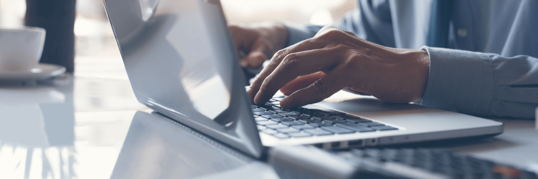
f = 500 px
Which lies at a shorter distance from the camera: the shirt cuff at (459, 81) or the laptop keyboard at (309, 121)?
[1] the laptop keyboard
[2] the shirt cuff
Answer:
[1]
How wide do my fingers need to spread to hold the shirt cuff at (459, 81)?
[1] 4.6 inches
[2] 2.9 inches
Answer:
[2]
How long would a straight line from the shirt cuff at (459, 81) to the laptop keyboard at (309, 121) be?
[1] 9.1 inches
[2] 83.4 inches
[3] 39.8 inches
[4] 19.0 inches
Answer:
[1]
